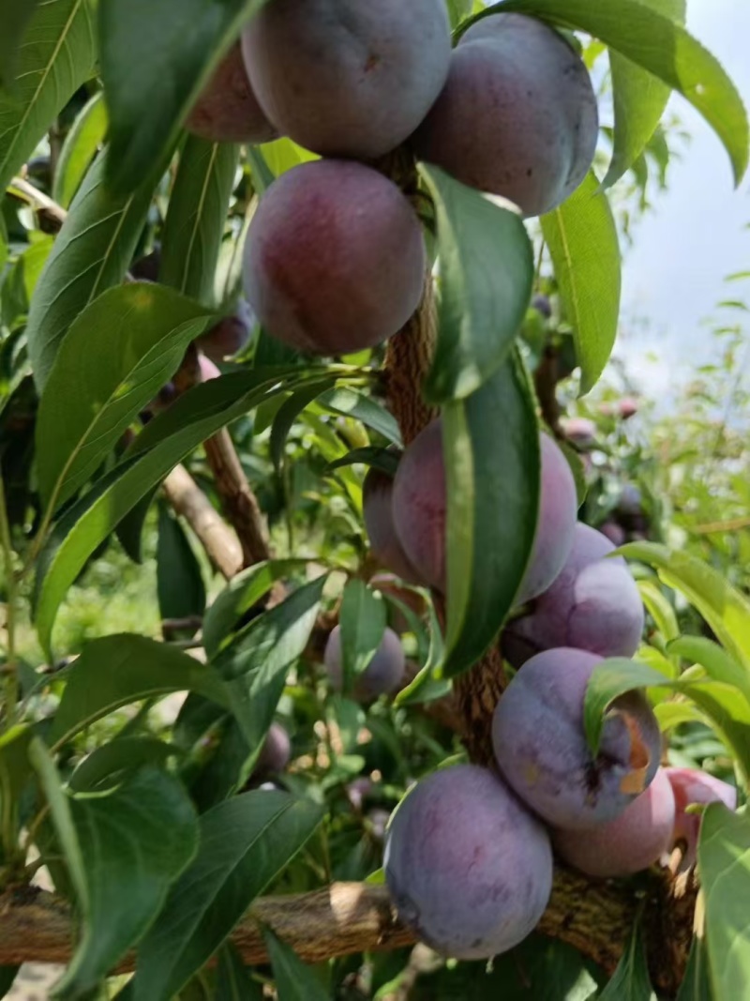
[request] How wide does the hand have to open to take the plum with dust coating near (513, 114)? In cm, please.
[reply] 4.8
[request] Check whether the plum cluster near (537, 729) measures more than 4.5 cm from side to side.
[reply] Yes.
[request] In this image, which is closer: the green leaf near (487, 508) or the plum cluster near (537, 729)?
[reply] green leaf
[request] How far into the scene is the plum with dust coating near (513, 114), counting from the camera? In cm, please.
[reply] 37.5
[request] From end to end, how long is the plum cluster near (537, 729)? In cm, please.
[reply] 15.1
